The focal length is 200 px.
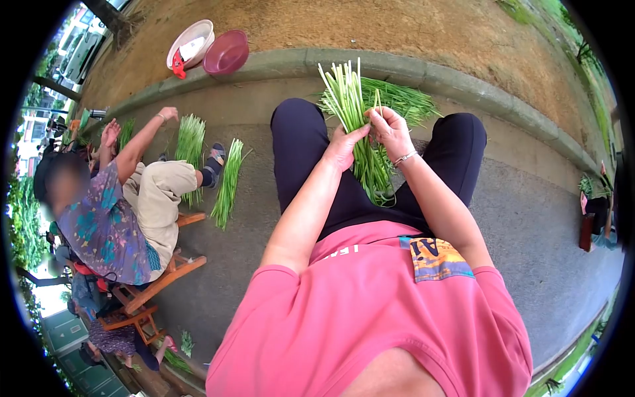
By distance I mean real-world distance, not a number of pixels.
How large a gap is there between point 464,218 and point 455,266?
123 millimetres

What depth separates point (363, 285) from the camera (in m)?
0.219

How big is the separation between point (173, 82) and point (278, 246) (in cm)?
125.6

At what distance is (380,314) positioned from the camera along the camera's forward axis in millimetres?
180

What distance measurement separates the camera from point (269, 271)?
27.2 cm

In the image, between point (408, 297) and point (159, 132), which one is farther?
point (159, 132)

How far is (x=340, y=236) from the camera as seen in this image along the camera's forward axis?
0.365 meters

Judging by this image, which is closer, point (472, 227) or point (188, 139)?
point (472, 227)

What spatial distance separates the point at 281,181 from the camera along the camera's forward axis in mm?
451

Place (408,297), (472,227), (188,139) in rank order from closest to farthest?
(408,297), (472,227), (188,139)

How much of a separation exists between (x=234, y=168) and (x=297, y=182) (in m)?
0.606

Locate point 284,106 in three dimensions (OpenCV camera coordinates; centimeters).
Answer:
(-8.1, -22.1, 43.4)

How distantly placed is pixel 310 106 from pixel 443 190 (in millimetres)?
337

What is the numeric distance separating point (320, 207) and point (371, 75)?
26.84 inches

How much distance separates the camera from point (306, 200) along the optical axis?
35.4 centimetres

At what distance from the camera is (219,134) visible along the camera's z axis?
95.5 cm

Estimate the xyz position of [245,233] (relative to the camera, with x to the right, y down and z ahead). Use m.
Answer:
(-0.356, 0.158, 0.937)

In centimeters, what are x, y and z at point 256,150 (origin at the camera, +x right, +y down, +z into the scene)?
(-29.7, -24.2, 91.7)

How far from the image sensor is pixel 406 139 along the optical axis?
12.67 inches

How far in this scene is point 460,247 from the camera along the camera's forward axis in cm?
27.3

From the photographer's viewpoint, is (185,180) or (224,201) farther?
(224,201)

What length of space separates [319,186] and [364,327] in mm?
254

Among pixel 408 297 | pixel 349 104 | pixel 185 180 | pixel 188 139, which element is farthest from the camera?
pixel 188 139
